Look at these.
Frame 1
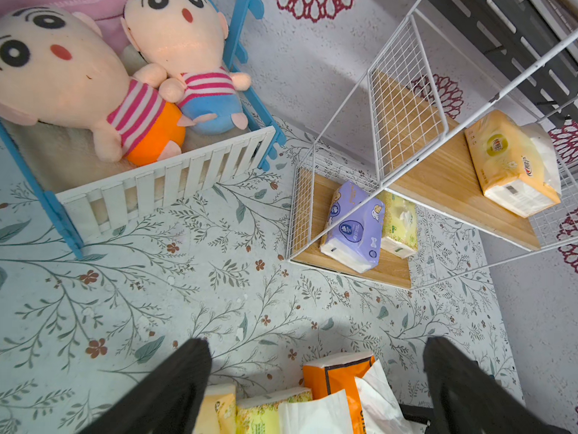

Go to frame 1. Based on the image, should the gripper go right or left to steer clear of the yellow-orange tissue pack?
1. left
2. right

1.

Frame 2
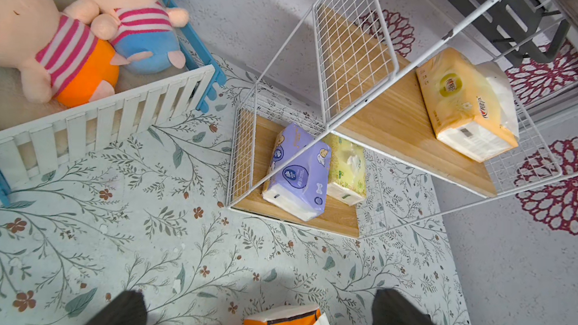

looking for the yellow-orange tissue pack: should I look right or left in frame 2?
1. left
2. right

2.

